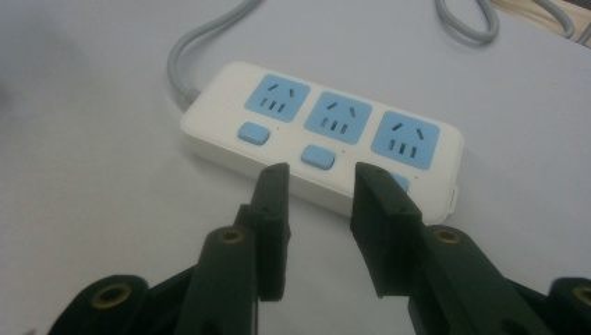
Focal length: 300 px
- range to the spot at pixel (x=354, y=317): 158 mm.
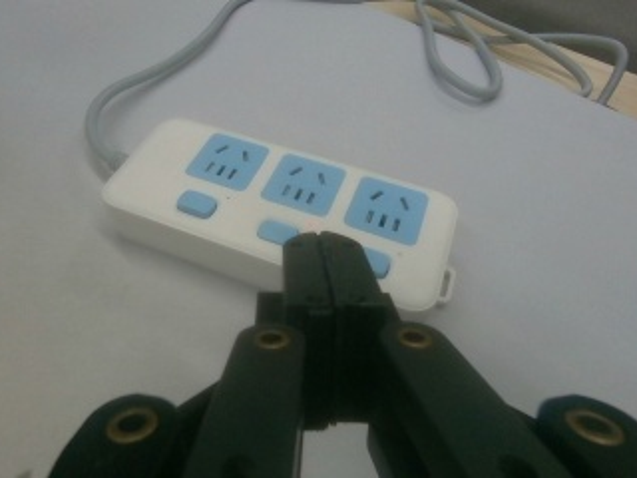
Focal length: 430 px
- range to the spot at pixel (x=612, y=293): 229 mm.
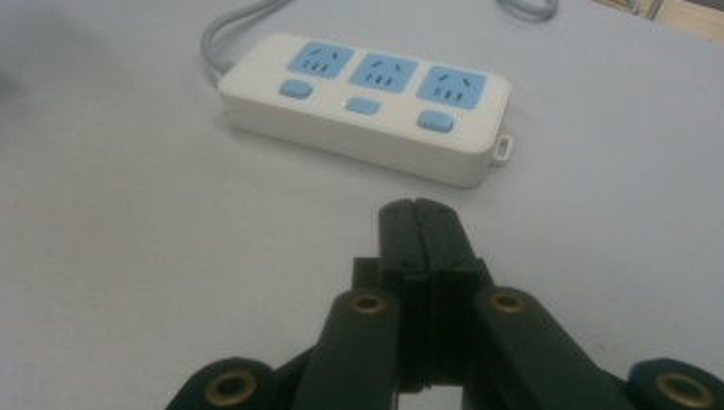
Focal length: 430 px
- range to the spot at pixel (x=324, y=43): 278 mm.
